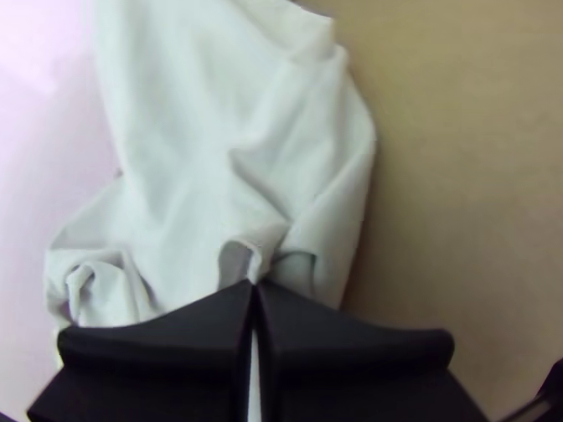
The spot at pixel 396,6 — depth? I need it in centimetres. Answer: 22.6
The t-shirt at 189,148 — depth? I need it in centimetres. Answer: 22.8
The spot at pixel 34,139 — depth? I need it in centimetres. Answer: 38.0
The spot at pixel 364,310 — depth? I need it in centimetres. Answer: 13.7
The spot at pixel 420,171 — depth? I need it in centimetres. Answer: 15.2
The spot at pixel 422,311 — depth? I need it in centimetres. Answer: 12.1
